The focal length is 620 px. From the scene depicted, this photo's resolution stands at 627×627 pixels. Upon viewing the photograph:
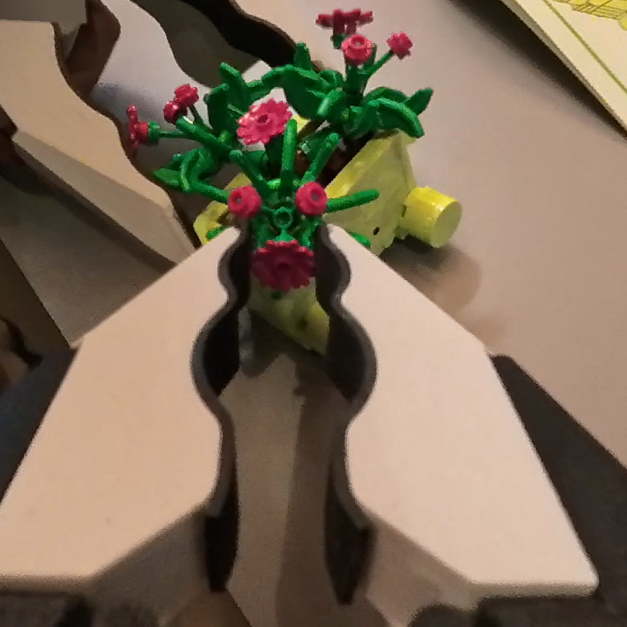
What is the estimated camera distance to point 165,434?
0.080 meters

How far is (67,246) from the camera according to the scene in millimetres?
238

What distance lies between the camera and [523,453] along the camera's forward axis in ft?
0.263

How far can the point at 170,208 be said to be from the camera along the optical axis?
0.166 meters

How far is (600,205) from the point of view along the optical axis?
0.659 ft

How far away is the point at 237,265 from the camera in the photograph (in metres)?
0.120

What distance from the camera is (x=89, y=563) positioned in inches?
2.56
